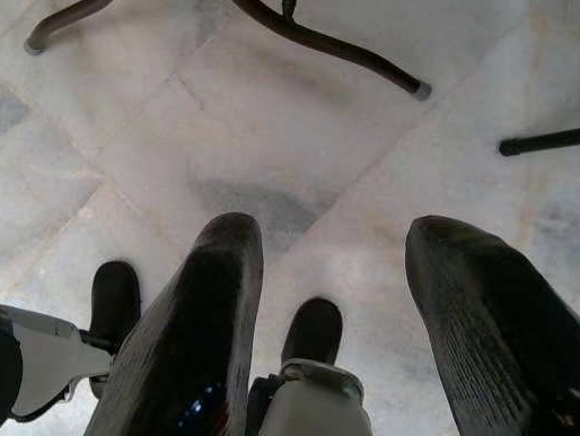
| distance between the floor seen at (244, 78) and the point at (18, 270) (centimeters) | 45 |
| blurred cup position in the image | blurred cup not found |
